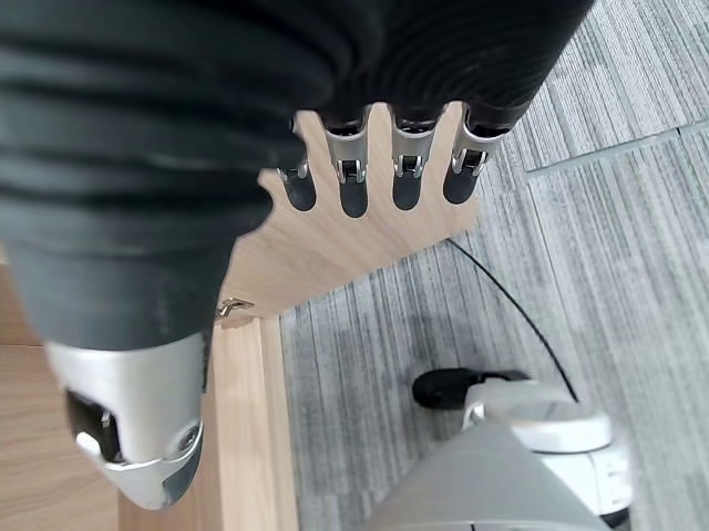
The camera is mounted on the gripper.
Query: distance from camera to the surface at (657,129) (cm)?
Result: 55 cm
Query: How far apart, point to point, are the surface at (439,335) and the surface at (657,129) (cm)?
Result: 48 cm
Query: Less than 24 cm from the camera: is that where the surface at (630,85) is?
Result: no
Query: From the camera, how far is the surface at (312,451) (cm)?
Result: 64 cm
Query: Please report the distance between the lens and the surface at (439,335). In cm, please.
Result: 61 cm
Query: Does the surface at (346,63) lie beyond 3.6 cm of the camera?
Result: yes
